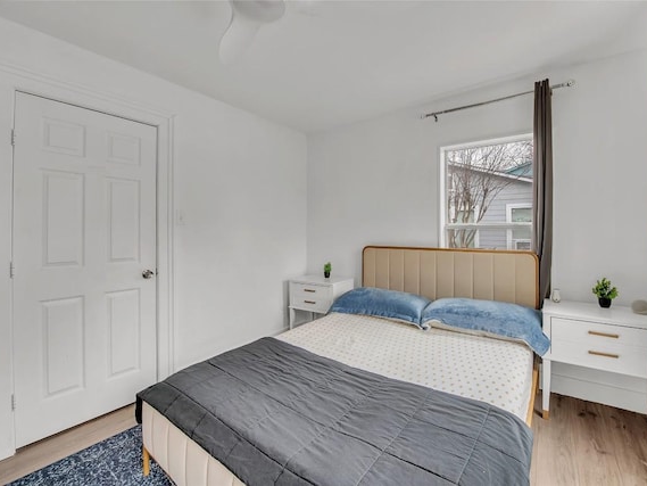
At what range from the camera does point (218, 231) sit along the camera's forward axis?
2.94 meters

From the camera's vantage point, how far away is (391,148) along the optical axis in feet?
10.5

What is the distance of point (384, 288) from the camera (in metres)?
3.14

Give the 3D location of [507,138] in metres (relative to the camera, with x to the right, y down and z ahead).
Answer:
(1.53, -0.87, 2.58)

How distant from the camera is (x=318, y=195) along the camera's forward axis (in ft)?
12.4

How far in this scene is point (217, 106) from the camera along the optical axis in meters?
2.90

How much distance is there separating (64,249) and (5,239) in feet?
0.91

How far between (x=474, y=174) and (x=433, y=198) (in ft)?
1.36

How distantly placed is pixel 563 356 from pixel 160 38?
321 cm

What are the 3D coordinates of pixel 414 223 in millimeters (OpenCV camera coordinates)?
(892, -188, 3065)

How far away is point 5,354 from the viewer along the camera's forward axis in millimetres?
1828

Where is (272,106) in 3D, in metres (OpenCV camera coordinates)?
(-0.48, -1.29, 3.01)

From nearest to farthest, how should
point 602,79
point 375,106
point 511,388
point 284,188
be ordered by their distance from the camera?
point 511,388
point 602,79
point 375,106
point 284,188

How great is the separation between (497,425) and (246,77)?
265cm

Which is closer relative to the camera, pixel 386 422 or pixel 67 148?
pixel 386 422

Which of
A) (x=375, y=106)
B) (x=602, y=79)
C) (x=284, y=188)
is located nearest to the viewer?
(x=602, y=79)

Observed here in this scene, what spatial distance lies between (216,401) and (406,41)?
7.40 feet

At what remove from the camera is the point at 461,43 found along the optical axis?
199 centimetres

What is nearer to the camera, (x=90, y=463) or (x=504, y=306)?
(x=90, y=463)

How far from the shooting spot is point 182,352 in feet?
8.80

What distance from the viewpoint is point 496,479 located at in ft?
3.05

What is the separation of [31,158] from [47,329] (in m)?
1.03

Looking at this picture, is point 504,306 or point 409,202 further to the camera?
point 409,202
